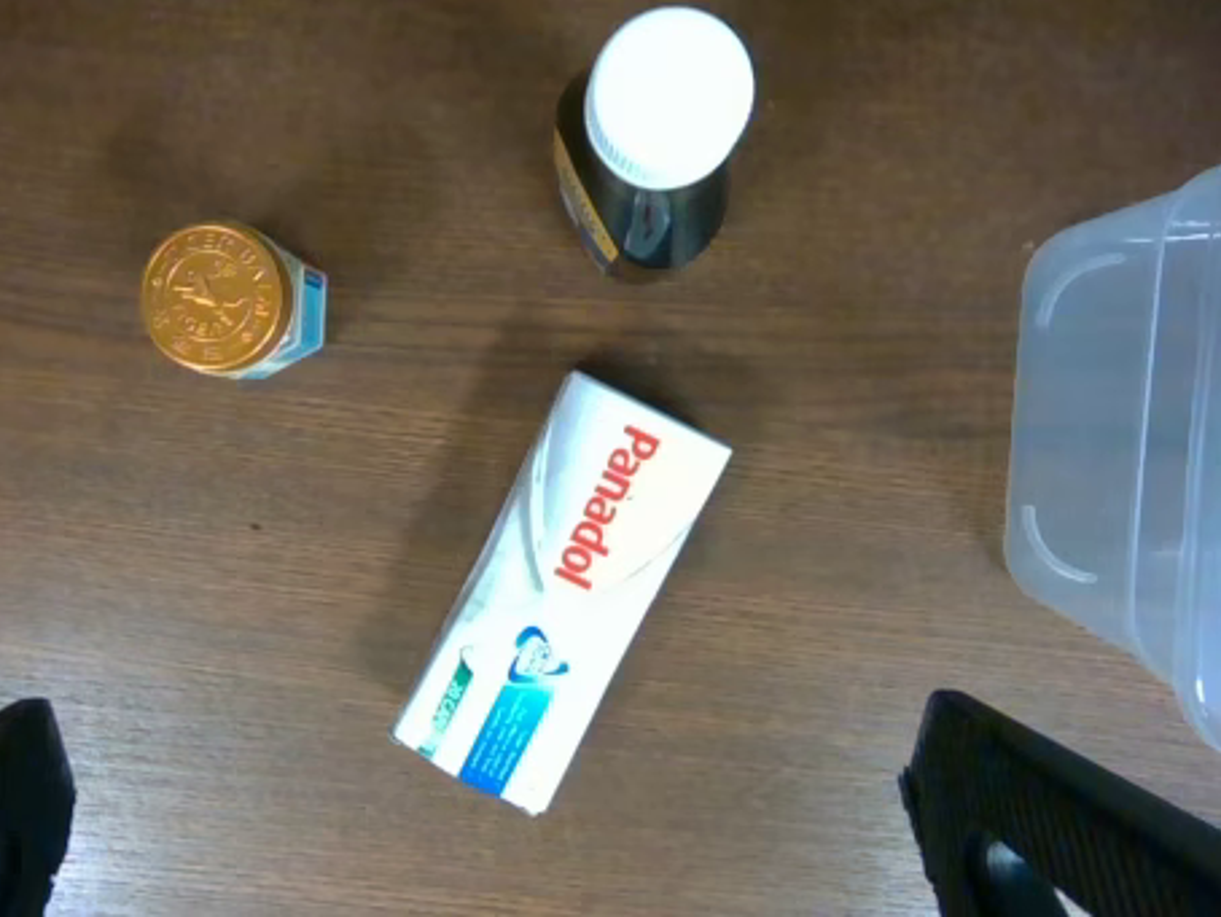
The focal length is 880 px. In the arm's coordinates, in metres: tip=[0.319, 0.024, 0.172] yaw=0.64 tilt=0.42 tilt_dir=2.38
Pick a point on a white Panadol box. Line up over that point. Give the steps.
White Panadol box: pixel (571, 590)
Spot straight below the gripper: (535, 531)
Error right in the image ≈ 0.010 m
Error up in the image ≈ -0.016 m
Image right, in the arm's axes = (cos(yaw), sin(yaw)) = (cos(0.64), sin(0.64)) = (0.802, 0.597)
Image up, in the arm's axes = (-sin(yaw), cos(yaw)) = (-0.597, 0.802)
Move = error right * image right + error up * image up = 0.010 * (0.802, 0.597) + (-0.016) * (-0.597, 0.802) = (0.018, -0.007) m
Target = tip + move = (0.319, 0.024) + (0.018, -0.007) = (0.337, 0.017) m
Length of the move = sqrt(0.018^2 + (-0.007)^2) = 0.019 m
Lined up before the move (within 0.02 m)? 0.019 < 0.02, so yes
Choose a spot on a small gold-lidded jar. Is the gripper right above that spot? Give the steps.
Small gold-lidded jar: pixel (224, 302)
Spot straight below the gripper: (535, 531)
Error right in the image ≈ -0.081 m
Error up in the image ≈ 0.062 m
Image right, in the arm's axes = (cos(yaw), sin(yaw)) = (cos(0.64), sin(0.64)) = (0.802, 0.597)
Image up, in the arm's axes = (-sin(yaw), cos(yaw)) = (-0.597, 0.802)
Move = error right * image right + error up * image up = -0.081 * (0.802, 0.597) + 0.062 * (-0.597, 0.802) = (-0.102, 0.001) m
Target = tip + move = (0.319, 0.024) + (-0.102, 0.001) = (0.217, 0.025) m
Length of the move = sqrt((-0.102)^2 + 0.001^2) = 0.102 m
Lined up (within 0.02 m)? 0.102 >= 0.02, so no
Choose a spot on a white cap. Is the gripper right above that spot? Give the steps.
White cap: pixel (654, 143)
Spot straight below the gripper: (535, 531)
Error right in the image ≈ 0.024 m
Error up in the image ≈ 0.086 m
Image right, in the arm's axes = (cos(yaw), sin(yaw)) = (cos(0.64), sin(0.64)) = (0.802, 0.597)
Image up, in the arm's axes = (-sin(yaw), cos(yaw)) = (-0.597, 0.802)
Move = error right * image right + error up * image up = 0.024 * (0.802, 0.597) + 0.086 * (-0.597, 0.802) = (-0.032, 0.083) m
Target = tip + move = (0.319, 0.024) + (-0.032, 0.083) = (0.287, 0.107) m
Length of the move = sqrt((-0.032)^2 + 0.083^2) = 0.089 m
Lined up (within 0.02 m)? 0.089 >= 0.02, so no
